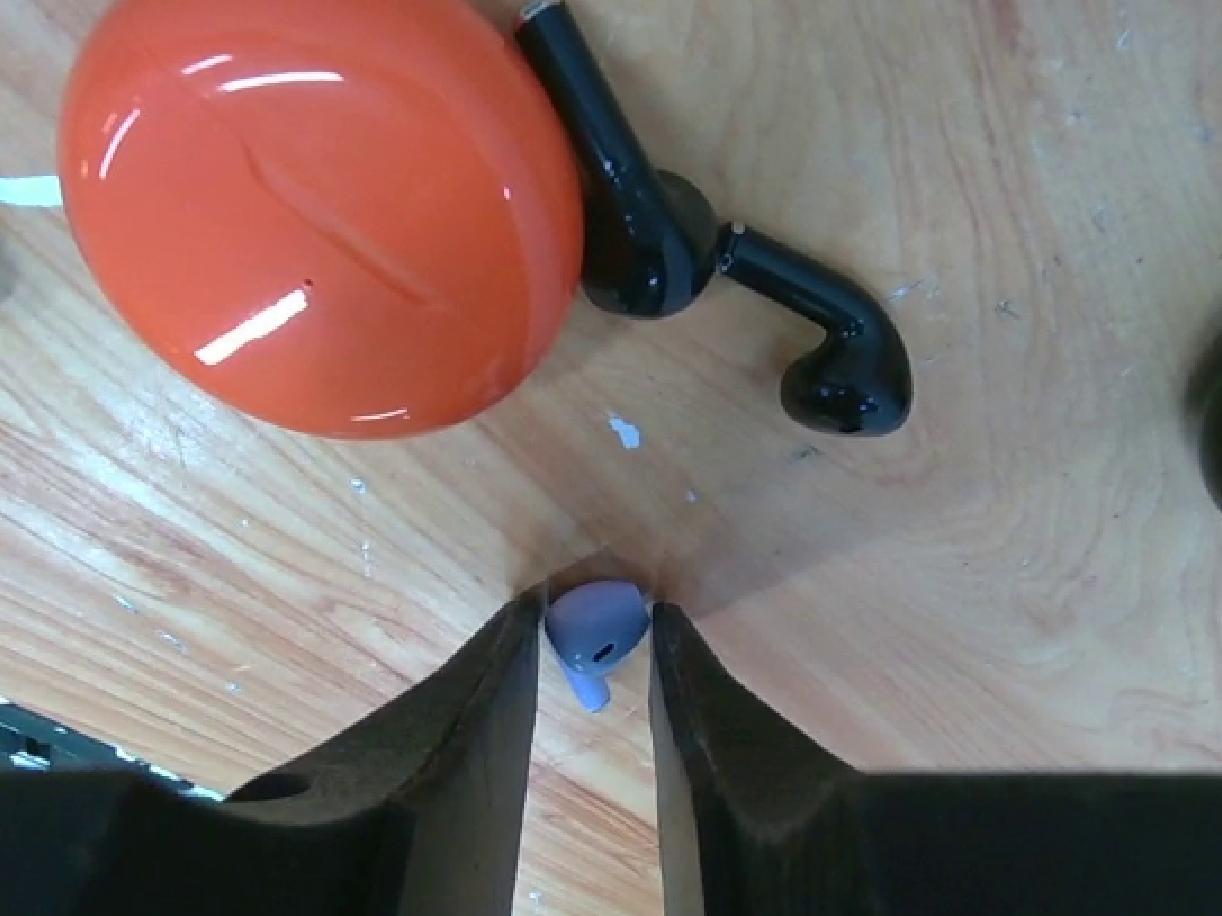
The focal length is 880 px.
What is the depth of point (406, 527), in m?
0.135
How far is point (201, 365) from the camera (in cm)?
8.8
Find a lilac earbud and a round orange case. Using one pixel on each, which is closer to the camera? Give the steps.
Lilac earbud: at (599, 620), depth: about 13.9 cm
Round orange case: at (325, 192), depth: about 7.6 cm
Depths: 7.6 < 13.9
Closer to the camera: round orange case
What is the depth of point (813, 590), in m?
0.146
